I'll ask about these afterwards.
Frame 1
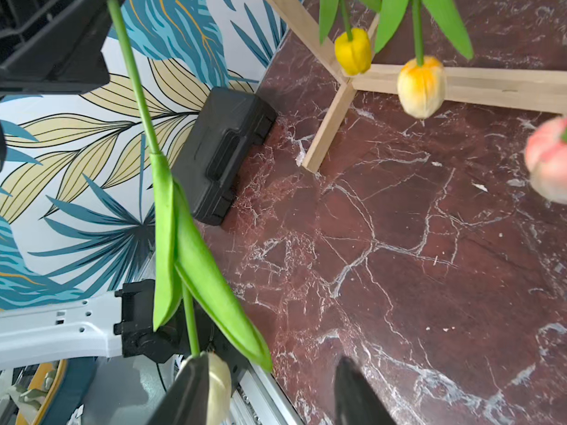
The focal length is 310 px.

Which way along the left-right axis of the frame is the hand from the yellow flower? Left.
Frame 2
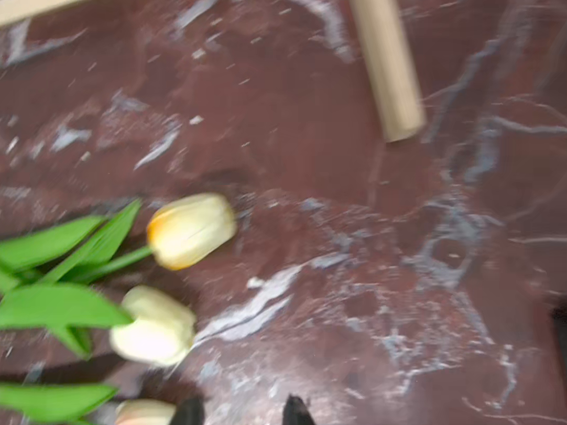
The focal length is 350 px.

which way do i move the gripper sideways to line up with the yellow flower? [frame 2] Left.
